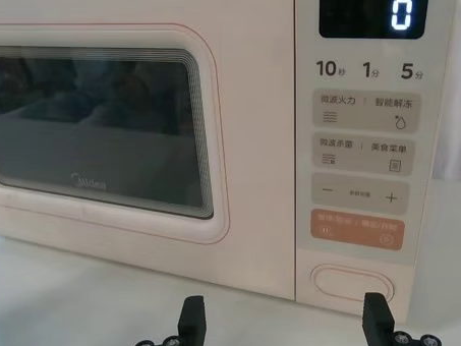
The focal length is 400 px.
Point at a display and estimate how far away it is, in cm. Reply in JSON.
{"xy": [352, 12], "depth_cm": 20.4}
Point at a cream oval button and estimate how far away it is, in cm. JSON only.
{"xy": [339, 282], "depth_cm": 28.2}
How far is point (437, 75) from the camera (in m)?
0.205
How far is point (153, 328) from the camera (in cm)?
30.5
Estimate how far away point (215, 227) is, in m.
0.300
